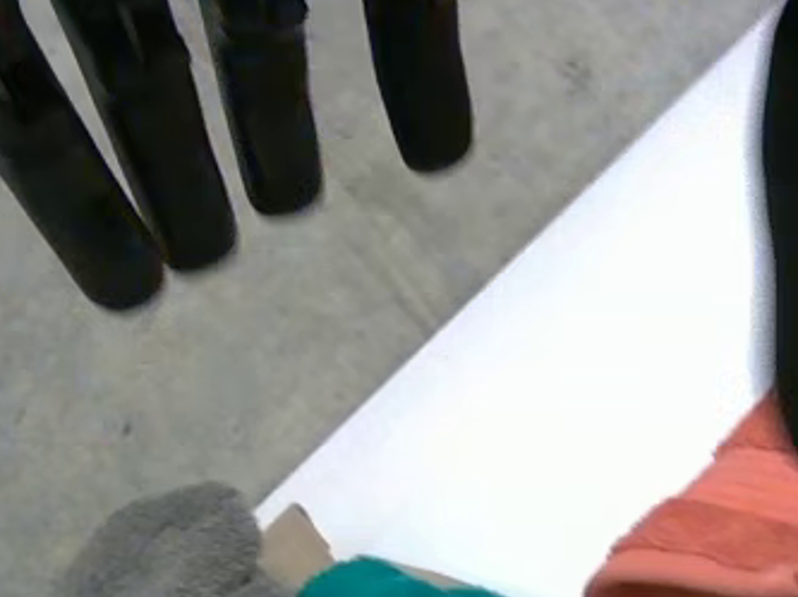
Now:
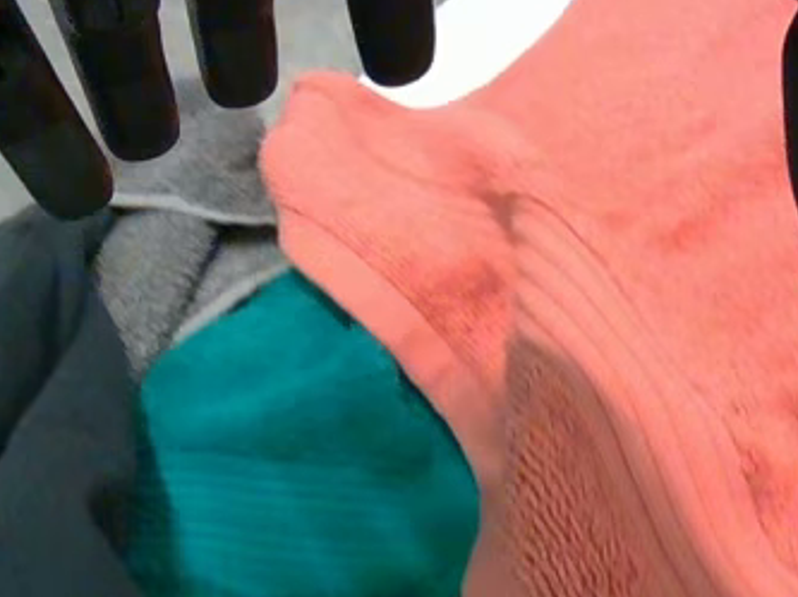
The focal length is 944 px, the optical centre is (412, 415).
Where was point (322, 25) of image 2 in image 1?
[327, 355]
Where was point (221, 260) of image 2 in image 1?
out of view
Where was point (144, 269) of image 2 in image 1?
out of view
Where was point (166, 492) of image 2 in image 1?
out of view
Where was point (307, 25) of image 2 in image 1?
[312, 356]
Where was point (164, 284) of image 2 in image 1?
out of view
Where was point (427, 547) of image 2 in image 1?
out of view
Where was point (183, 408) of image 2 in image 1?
out of view
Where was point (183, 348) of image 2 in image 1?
out of view
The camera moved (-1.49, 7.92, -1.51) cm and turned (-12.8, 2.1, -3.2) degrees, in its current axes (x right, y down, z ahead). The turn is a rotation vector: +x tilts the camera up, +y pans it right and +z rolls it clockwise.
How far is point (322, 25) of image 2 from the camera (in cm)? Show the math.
Same point in image 1: (327, 355)
Lens distortion: small
Corrected for the turn = (327, 355) rotated by (12.8, -2.1, 3.2) degrees = (297, 130)
Disparity in y = 130 - 25 = 105 px
Pixels from centre = 130 - 415 = -285 px
Depth = (focal length * move down - pixels from centre * move ahead) / disparity = (944 * 7.92 - (-285) * (-1.51)) / 105 = (7476.48 - 430.35) / 105 = 7046.13 / 105 = 67.1 cm
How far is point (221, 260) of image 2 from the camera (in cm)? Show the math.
Same point in image 1: out of view, so can't triangulate
Depth by eye ~ 35.9 cm
